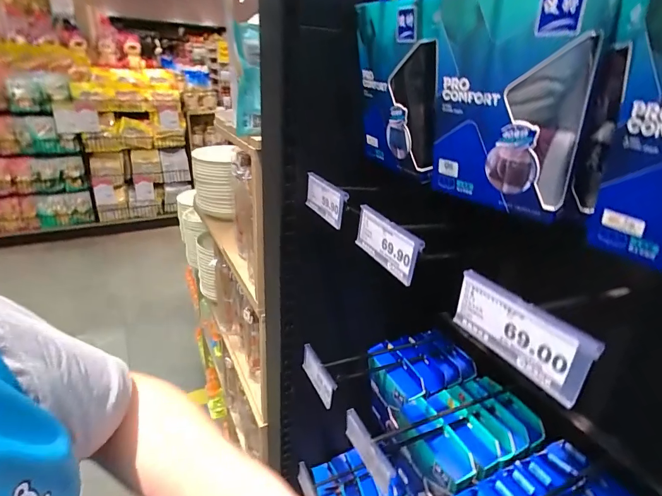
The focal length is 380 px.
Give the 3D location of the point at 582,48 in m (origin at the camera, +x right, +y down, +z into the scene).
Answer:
(0.186, -0.147, 0.280)

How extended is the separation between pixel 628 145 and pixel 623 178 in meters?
0.025

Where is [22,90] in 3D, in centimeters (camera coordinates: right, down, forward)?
(-160.2, -81.8, 197.9)

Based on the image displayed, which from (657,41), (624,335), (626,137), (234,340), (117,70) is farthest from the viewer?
(117,70)

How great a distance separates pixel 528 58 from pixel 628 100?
3.13 inches

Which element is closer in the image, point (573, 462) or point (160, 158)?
point (573, 462)

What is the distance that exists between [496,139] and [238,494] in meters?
0.397

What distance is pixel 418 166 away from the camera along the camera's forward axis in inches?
17.79

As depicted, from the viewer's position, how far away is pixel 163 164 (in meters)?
2.556

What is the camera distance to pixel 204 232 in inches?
45.93

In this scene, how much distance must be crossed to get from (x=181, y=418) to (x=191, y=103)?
2576 millimetres

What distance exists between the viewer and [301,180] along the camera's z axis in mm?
522

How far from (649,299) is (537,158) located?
32.8 cm

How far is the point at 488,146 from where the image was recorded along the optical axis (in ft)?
1.185

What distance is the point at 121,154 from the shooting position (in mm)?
2451

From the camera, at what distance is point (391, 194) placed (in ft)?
1.731

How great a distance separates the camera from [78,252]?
7.888ft

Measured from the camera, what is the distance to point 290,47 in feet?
1.752

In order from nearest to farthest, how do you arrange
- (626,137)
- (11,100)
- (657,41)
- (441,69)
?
(657,41)
(626,137)
(441,69)
(11,100)

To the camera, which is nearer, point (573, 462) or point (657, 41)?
point (657, 41)

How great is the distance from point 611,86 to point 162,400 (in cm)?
49.8

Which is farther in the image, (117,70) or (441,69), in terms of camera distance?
(117,70)

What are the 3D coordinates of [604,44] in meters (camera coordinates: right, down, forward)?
(0.204, -0.152, 0.284)
